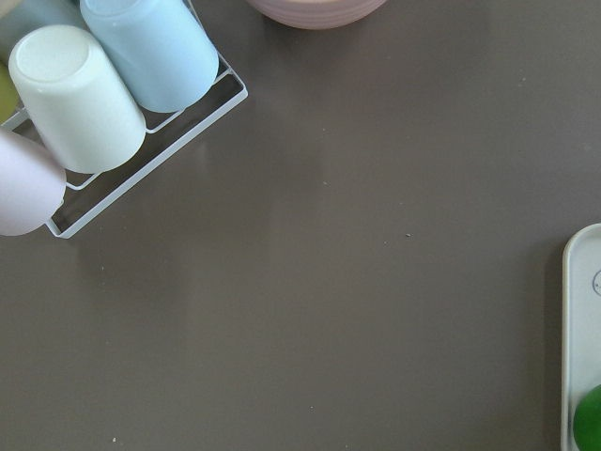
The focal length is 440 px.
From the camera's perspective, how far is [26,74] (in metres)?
0.27

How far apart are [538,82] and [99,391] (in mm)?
497

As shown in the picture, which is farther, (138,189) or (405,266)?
(138,189)

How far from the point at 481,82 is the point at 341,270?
0.731 ft

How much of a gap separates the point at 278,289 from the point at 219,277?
5.6 centimetres

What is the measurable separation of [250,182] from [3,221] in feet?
0.65

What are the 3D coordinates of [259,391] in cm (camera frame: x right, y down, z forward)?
(-3.6, 14.4, 38.5)

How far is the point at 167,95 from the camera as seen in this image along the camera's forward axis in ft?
1.06

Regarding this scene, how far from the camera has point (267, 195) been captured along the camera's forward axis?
412mm

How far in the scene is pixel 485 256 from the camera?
15.35 inches

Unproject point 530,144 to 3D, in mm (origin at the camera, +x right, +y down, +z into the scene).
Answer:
(211, -77, 402)

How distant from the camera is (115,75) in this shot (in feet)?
0.98

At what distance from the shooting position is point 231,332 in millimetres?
394

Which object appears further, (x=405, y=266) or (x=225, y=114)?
(x=225, y=114)

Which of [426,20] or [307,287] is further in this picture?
[426,20]

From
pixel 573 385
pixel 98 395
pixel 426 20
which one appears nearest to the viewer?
pixel 573 385

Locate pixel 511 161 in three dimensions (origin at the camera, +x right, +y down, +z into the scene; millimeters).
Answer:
(193, -62, 401)

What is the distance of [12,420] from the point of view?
0.40 m

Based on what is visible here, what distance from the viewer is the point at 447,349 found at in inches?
14.96

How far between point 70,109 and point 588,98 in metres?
0.44

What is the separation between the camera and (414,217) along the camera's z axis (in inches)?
15.72

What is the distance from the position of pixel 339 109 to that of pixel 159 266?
226 mm

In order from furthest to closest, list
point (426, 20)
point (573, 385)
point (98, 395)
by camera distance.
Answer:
1. point (426, 20)
2. point (98, 395)
3. point (573, 385)
